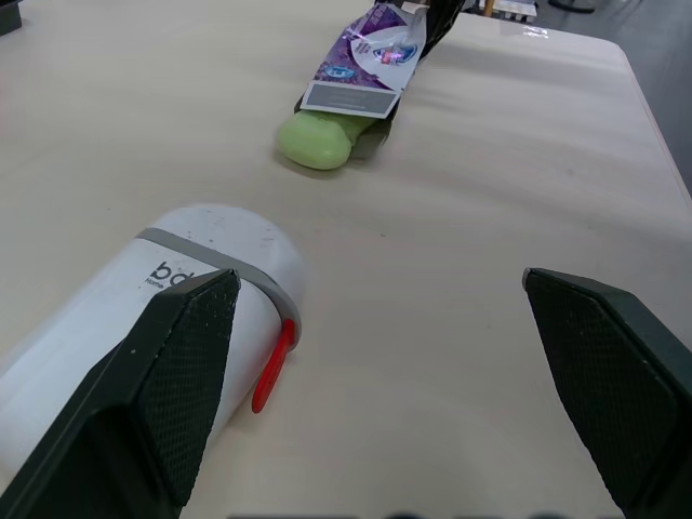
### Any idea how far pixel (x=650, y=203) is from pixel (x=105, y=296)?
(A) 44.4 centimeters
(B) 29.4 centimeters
B

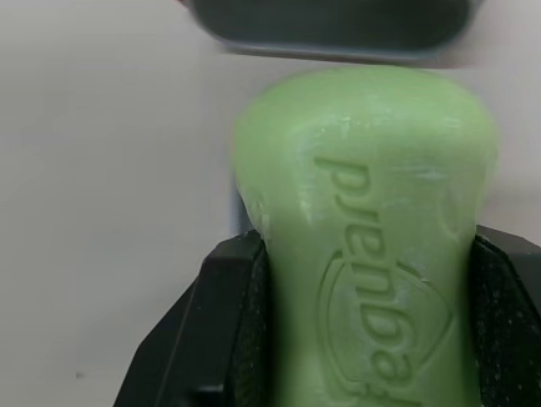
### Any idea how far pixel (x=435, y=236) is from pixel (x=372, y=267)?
1.2 centimeters

